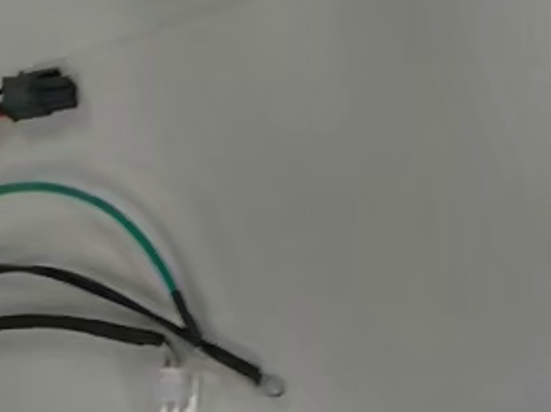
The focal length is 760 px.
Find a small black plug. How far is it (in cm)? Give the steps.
Location: (27, 95)
Opposite edges: (2, 100), (76, 85)
Size in the image = √((76 - 2)² + (100 - 85)²) = 76 px
True size ≈ 2.6 cm
Distance from the camera = focal length · true size / size in the image = 760 · 2.6 / 76 = 26.0 cm
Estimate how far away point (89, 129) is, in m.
0.273
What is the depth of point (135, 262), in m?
0.262
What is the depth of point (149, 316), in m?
0.254
